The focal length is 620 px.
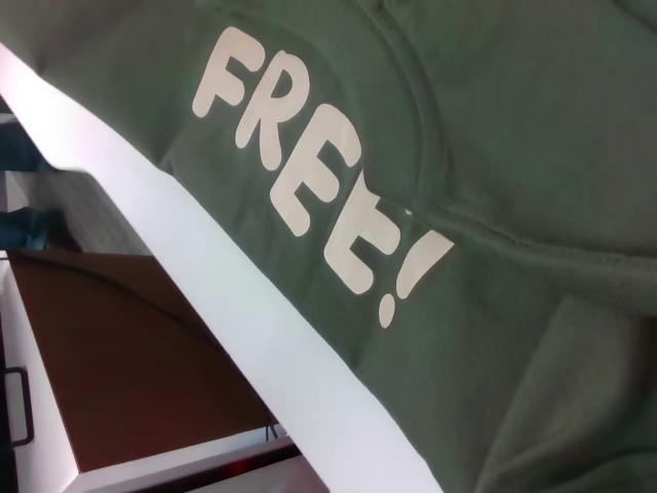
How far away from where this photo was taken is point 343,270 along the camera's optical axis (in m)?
0.257

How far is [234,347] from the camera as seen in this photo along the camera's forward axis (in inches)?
11.99

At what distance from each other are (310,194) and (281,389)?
0.091 metres

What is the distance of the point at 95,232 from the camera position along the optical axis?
1758 millimetres

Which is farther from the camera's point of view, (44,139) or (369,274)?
(44,139)

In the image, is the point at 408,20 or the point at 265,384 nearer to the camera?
the point at 408,20

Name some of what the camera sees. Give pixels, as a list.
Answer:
- cream lettering (308, 175)

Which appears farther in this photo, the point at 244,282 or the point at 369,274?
the point at 244,282

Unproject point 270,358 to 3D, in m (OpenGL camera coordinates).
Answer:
(-0.030, -0.052, -0.290)

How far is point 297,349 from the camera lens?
0.918 feet

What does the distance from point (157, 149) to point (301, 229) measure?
0.355ft

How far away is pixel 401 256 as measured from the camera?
0.239 metres

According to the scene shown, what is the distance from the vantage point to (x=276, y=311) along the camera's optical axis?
0.949ft

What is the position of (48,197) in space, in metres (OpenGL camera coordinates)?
(-0.887, 0.157, -1.949)

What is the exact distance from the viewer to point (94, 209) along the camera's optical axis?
176.4 cm

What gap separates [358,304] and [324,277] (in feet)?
0.068

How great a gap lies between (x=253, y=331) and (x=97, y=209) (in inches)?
62.87

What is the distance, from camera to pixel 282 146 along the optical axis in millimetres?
277
